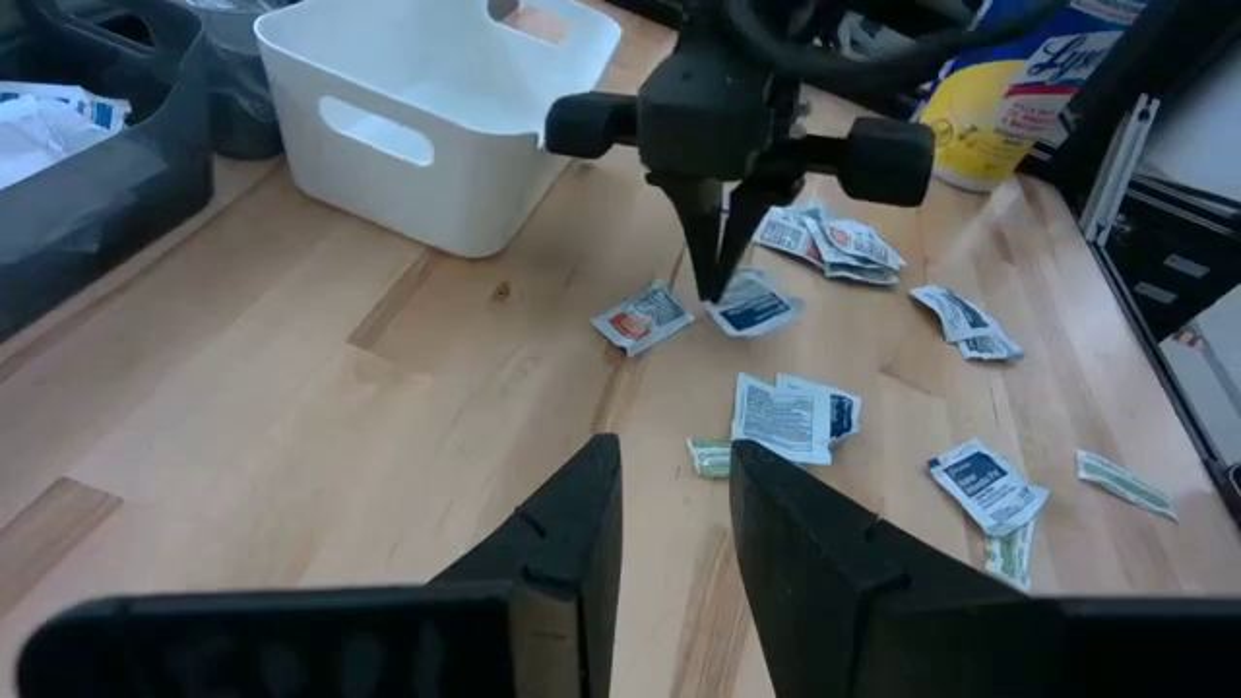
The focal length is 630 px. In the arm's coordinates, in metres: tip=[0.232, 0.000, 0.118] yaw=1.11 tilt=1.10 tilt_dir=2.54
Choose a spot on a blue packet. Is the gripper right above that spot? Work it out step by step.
Blue packet: pixel (757, 307)
Where the gripper would land: (539, 694)
Gap right in the image ≈ 0.117 m
Gap up in the image ≈ 0.228 m
Image right, in the arm's axes = (cos(yaw), sin(yaw)) = (cos(1.11), sin(1.11)) = (0.445, 0.896)
Image up, in the arm's axes = (-sin(yaw), cos(yaw)) = (-0.896, 0.445)
Move = gap right * image right + gap up * image up = 0.117 * (0.445, 0.896) + 0.228 * (-0.896, 0.445) = (-0.152, 0.206) m
Target = tip + move = (0.232, 0.000) + (-0.152, 0.206) = (0.080, 0.206) m
Length of the move = sqrt((-0.152)^2 + 0.206^2) = 0.256 m
Lined up (within 0.02 m)? 0.256 >= 0.02, so no
